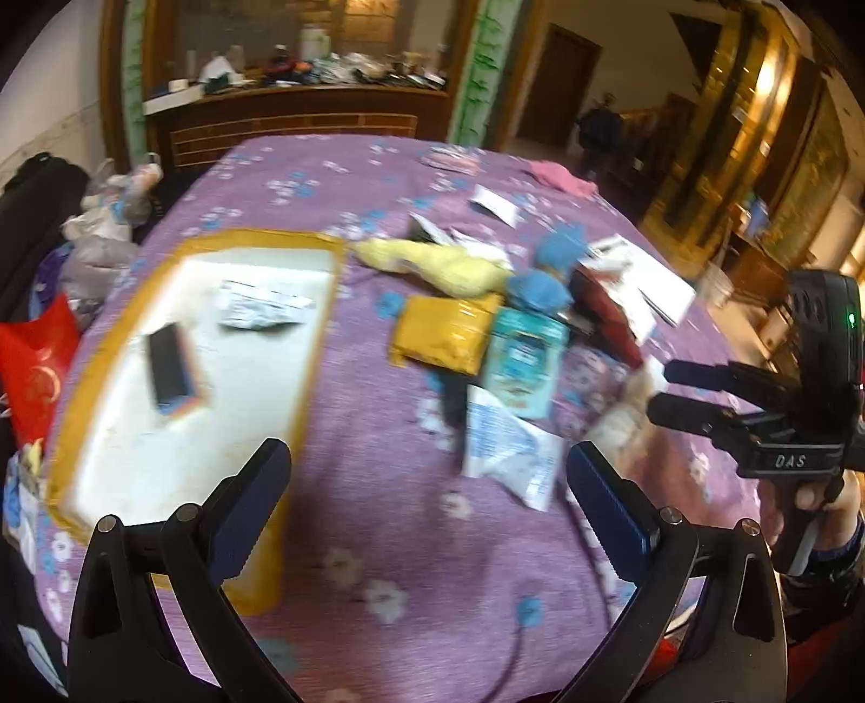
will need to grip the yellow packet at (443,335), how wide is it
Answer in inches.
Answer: Looks like 2.8 in.
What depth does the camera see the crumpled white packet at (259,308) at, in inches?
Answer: That's 10.0 in.
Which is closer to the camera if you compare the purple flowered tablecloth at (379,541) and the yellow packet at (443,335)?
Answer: The purple flowered tablecloth is the nearer one.
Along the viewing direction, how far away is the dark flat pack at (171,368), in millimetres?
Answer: It's roughly 189 mm from the lens.
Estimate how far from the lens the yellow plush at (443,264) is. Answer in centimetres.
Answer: Close to 28.9 cm.
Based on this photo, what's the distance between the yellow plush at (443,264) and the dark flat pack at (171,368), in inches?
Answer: Looks like 9.5 in.
